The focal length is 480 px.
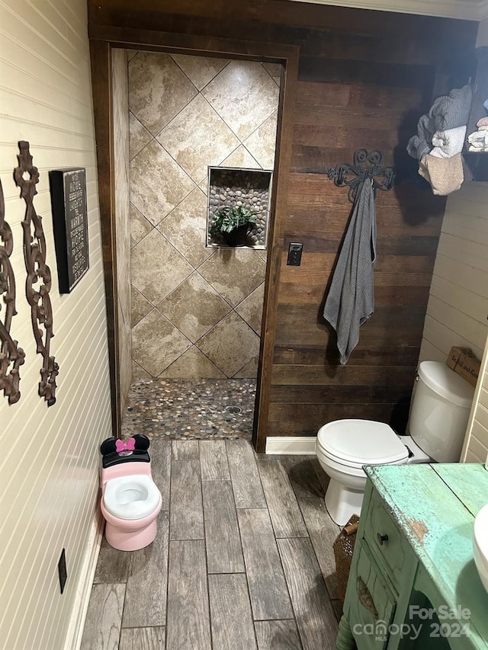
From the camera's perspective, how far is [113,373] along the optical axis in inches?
103

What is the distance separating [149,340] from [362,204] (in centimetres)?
197

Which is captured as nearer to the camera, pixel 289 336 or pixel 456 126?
pixel 456 126

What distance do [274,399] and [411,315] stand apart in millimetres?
920

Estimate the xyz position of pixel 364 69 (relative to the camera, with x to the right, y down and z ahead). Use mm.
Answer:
(583, -1233, 2320)

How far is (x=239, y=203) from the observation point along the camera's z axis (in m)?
3.45

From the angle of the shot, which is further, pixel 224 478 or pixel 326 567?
pixel 224 478

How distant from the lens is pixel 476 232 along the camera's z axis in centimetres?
230

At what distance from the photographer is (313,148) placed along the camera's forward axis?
7.87 ft

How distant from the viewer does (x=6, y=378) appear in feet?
3.44

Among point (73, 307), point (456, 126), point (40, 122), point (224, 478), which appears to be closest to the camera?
point (40, 122)

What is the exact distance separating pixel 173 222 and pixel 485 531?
9.21 ft

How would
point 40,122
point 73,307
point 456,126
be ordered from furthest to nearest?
point 456,126, point 73,307, point 40,122

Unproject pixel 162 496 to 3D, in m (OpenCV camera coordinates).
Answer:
(-0.42, 0.89, 2.50)

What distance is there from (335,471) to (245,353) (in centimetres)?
173

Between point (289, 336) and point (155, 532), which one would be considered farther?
point (289, 336)

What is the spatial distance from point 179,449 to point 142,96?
2264 millimetres

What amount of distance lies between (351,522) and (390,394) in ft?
3.46

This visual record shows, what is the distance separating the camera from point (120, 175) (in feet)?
9.30

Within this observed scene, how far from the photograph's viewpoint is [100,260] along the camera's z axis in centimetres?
233

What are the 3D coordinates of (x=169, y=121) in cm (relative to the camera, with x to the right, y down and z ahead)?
(-49, -135, 319)

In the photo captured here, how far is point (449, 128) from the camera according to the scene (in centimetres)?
209

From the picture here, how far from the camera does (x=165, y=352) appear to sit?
375 cm
